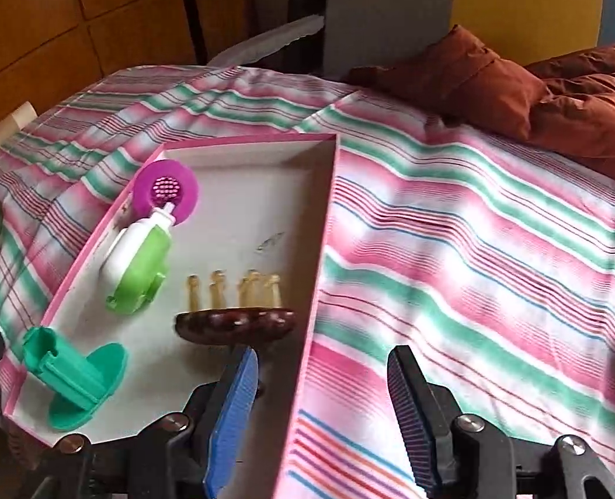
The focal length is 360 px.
Work out how far the pink tray located at (321, 254) is from the camera's viewpoint. Report lengths in centimeters. Just the number.
21.2
Find the purple funnel-shaped toy and give the pixel.
(166, 195)
Report the depth value at the point at (555, 164). Report lengths in centimeters. Just the number.
31.2
Estimate how far from the lens the striped bedspread located at (505, 248) is. Report lengths in centimeters. Just the number.
24.3
